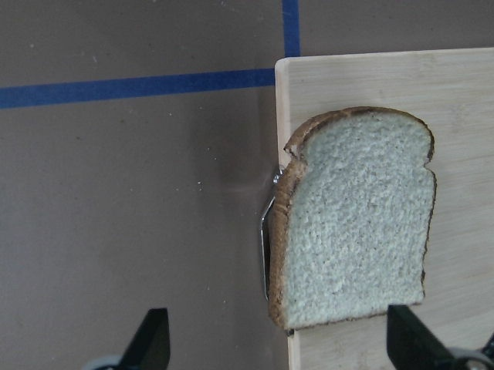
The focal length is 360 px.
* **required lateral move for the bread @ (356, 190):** right
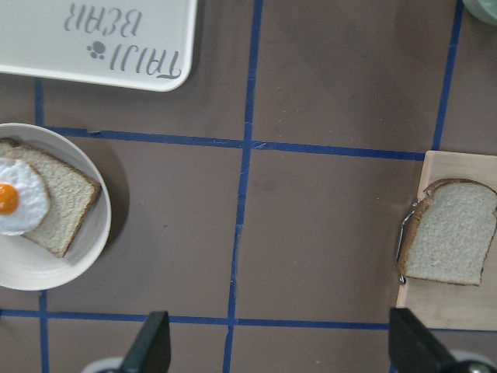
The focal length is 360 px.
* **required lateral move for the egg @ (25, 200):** left
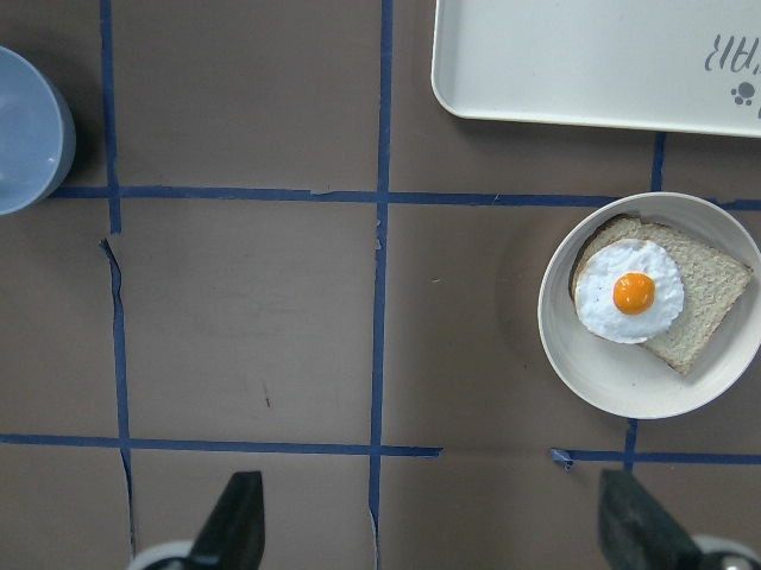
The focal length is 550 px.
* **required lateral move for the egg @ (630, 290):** right
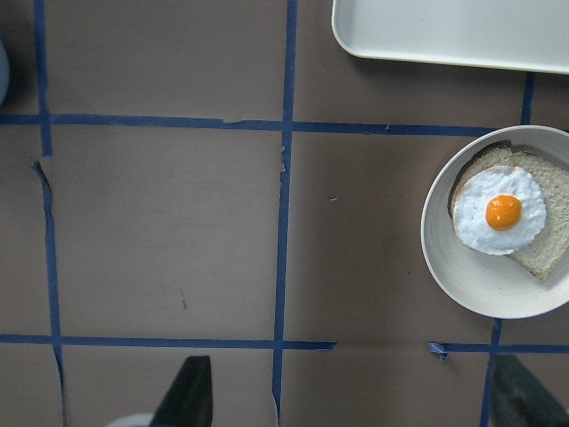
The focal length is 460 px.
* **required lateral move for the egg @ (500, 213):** right
